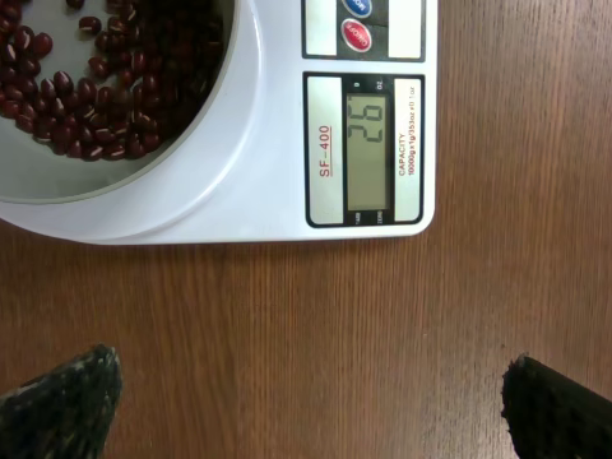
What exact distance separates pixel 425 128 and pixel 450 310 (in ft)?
0.318

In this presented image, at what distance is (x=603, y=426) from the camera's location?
2.54 inches

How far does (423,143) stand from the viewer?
192 millimetres

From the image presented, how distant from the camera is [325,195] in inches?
7.42

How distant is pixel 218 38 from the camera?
15.5 cm

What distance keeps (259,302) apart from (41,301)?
111mm

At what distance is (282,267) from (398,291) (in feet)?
0.204

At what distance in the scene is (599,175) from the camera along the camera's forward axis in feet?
0.695

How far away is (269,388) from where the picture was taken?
22.2cm

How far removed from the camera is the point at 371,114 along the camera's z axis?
0.187 meters

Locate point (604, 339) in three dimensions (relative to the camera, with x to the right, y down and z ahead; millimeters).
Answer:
(167, 62, 223)

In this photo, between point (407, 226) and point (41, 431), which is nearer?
point (41, 431)

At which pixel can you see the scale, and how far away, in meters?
(292, 191), 0.186 meters

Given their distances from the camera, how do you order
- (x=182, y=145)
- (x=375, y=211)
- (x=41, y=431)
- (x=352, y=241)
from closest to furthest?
(x=41, y=431) < (x=182, y=145) < (x=375, y=211) < (x=352, y=241)

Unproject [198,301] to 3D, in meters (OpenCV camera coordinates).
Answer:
(-0.055, 0.037, 0.215)

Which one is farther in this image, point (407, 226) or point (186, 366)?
point (186, 366)

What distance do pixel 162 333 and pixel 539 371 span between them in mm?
184

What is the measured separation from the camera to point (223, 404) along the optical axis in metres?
0.223
